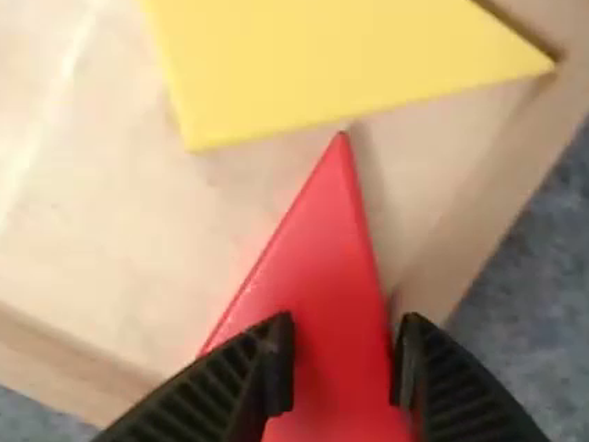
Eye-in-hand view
[request] Distance, the red triangle near (340, 250) to the spot at pixel (185, 272), in centimeters?
[reply] 3 centimeters
[request] Distance, the yellow triangle near (290, 11) to the spot at pixel (313, 196), in centimeters?
[reply] 3 centimeters
[request] Distance, the spot at pixel (255, 204) to the spot at pixel (525, 250), in centimeters?
[reply] 6 centimeters
[request] Distance, the spot at pixel (494, 53) to the spot at pixel (101, 295), in centimeters?
[reply] 9 centimeters
[request] what is distance of the yellow triangle near (290, 11) to the camera
I need it in centimeters.
[reply] 11 centimeters
[request] Can you tell how far the spot at pixel (255, 204) is from the camera, in centimeters?
[reply] 12 centimeters
